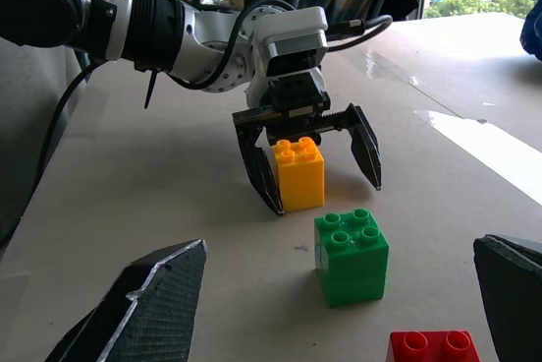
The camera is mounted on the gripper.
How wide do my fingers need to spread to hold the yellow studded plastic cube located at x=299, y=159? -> ~3.2 cm
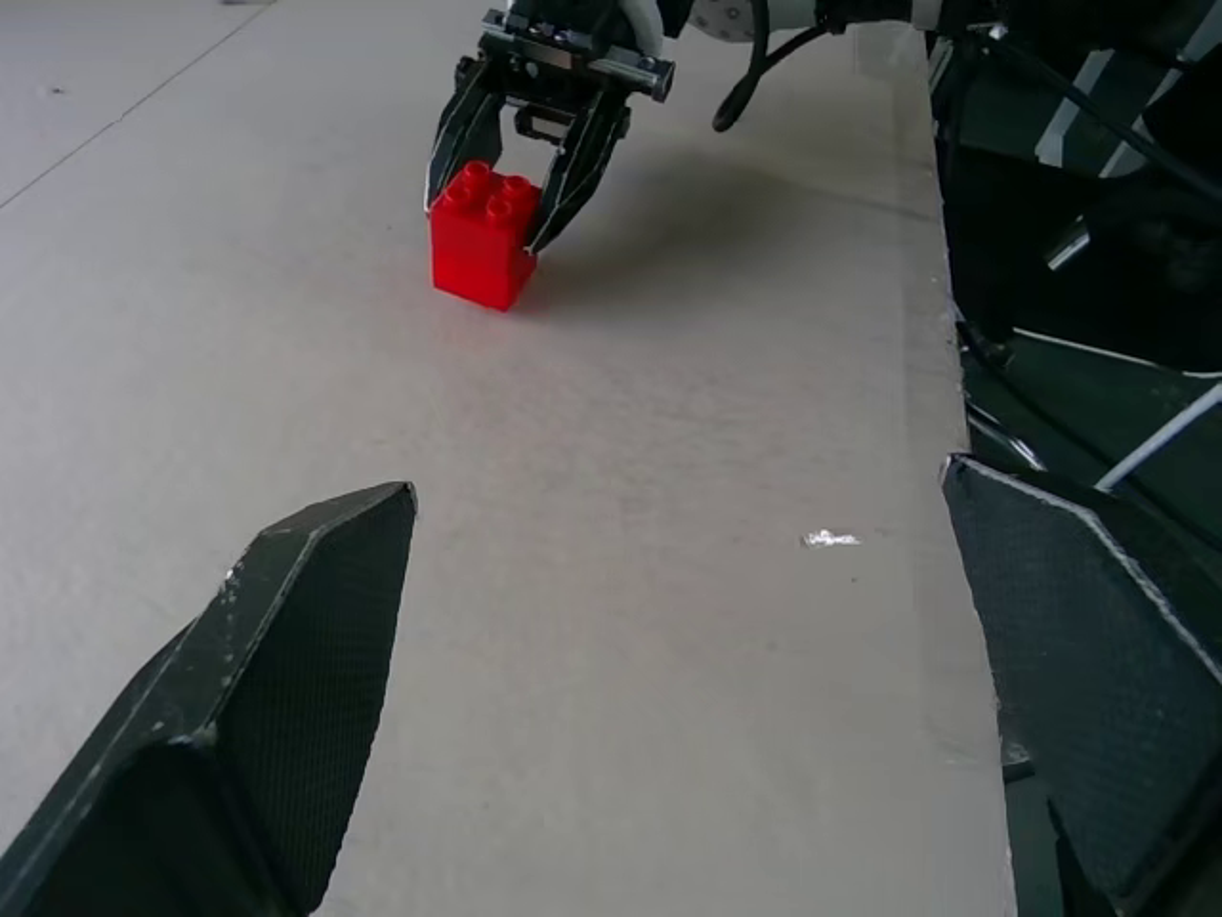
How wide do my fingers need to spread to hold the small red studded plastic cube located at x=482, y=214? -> ~3.6 cm
